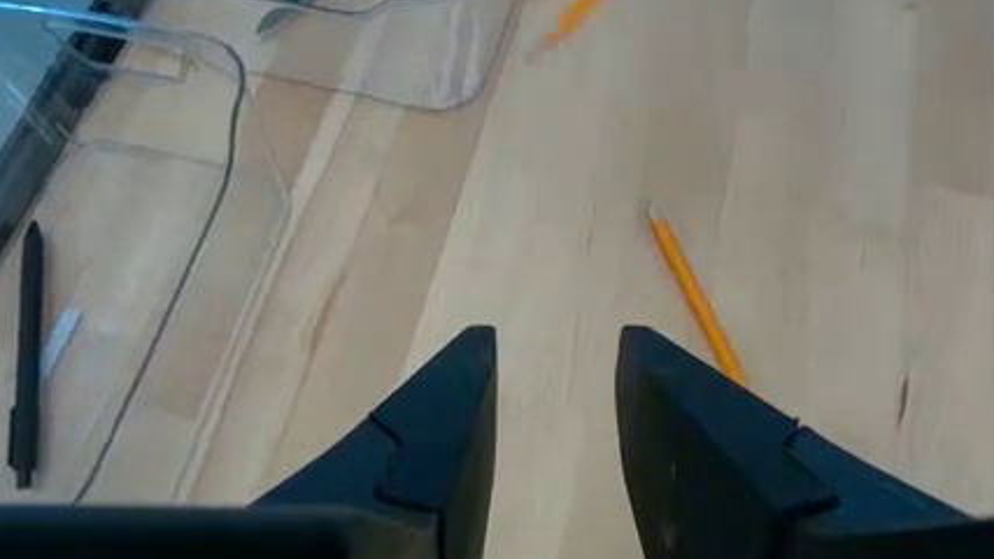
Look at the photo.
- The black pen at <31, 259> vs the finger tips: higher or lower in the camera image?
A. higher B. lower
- A
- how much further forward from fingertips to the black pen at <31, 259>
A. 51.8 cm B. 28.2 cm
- B
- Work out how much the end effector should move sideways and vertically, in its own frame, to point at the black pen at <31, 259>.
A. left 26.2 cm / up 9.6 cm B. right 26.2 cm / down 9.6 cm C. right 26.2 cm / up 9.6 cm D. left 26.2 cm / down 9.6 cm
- D
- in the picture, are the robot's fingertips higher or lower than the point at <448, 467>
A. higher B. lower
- A
